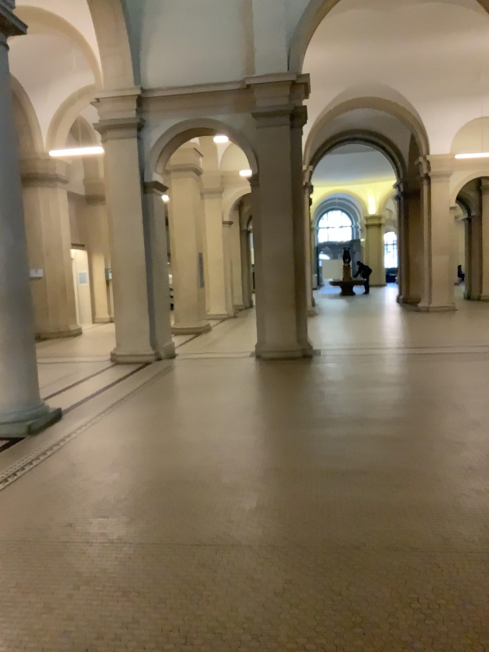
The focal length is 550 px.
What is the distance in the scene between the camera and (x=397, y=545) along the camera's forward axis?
3.00 m

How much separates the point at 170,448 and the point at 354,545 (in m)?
2.11

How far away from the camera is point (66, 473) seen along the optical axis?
4242 millimetres

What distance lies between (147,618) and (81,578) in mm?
520

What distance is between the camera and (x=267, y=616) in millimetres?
2451

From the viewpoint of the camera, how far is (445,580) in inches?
105

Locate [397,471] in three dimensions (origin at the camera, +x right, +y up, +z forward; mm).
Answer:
(1144, -1132, 4055)

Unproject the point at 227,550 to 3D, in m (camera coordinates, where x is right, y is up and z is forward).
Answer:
(-0.09, -1.28, 3.02)

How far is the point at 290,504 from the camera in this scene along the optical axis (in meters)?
3.56

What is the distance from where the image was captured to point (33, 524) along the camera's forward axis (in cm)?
341

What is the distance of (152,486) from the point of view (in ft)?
12.9

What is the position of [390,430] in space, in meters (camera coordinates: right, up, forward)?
(1.33, -1.01, 4.95)

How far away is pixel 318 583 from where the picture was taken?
2674mm

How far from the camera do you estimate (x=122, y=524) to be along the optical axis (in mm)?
3357
